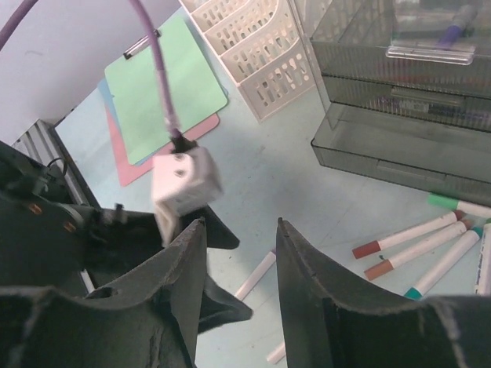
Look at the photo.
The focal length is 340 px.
For the purple marker at 460,19 to switch to the other side of the gripper, must it move left or right in the camera's view? Format: JSON
=> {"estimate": "left"}
Is the purple marker at 460,19 lost if only the right half of the frame is kept? Format: JSON
=> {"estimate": "no"}
